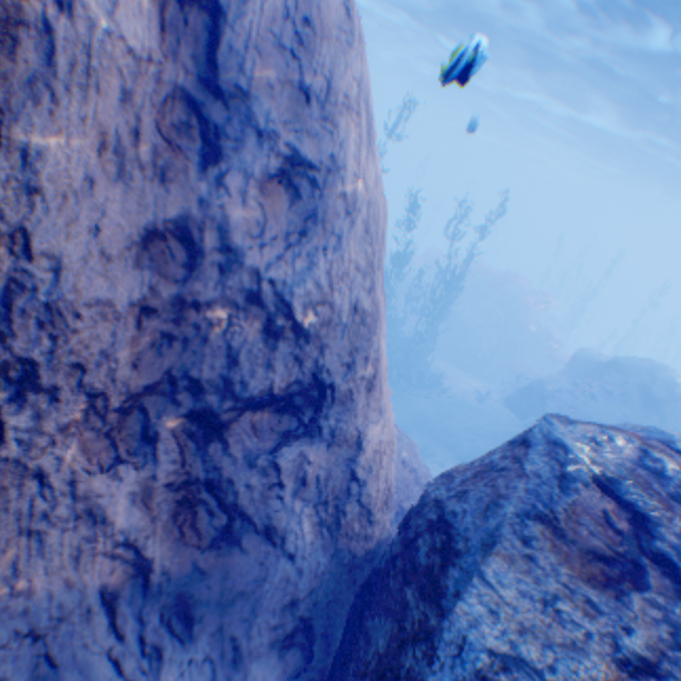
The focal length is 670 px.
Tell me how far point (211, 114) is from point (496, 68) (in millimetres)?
33286

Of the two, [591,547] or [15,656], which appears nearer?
[15,656]

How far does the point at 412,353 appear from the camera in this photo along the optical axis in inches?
1023

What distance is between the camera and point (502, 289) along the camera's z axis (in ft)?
119

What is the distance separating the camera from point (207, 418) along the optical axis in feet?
17.4

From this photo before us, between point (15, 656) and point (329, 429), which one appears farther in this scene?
point (329, 429)

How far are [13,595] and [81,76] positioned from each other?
3.13 m

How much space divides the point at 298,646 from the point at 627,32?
70.7ft

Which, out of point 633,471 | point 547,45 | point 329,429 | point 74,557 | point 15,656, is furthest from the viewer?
point 547,45

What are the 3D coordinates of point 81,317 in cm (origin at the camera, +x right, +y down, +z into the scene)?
(-161, -10, 433)

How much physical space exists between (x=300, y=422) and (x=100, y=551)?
1974mm

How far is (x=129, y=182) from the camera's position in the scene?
15.3 ft

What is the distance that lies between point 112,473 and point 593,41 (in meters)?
24.0

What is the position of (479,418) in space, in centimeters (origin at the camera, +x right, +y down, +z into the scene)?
(510, 300, 2443)

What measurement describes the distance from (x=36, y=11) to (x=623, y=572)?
496 centimetres

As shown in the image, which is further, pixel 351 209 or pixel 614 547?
pixel 351 209

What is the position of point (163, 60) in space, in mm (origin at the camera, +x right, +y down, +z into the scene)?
(-1173, -1793, 4952)

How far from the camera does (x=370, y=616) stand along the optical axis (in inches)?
208

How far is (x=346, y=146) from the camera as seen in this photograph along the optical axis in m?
6.04

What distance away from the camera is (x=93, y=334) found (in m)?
4.40

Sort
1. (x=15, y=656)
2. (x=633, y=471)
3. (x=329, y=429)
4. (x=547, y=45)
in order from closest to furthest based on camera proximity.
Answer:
(x=15, y=656)
(x=633, y=471)
(x=329, y=429)
(x=547, y=45)

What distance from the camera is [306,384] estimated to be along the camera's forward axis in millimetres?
5794

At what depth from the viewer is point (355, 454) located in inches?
239
